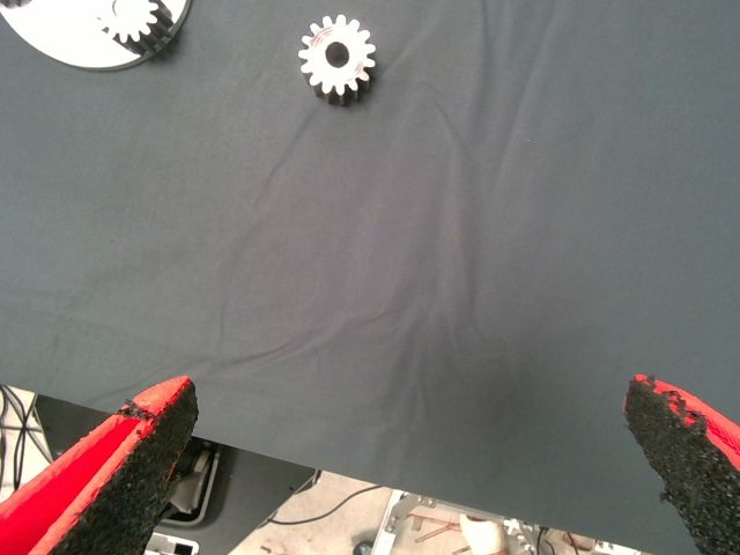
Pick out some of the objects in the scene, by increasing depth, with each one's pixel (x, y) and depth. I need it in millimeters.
silver metal gear: [338, 61]; 307 mm
white round plate: [67, 31]; 309 mm

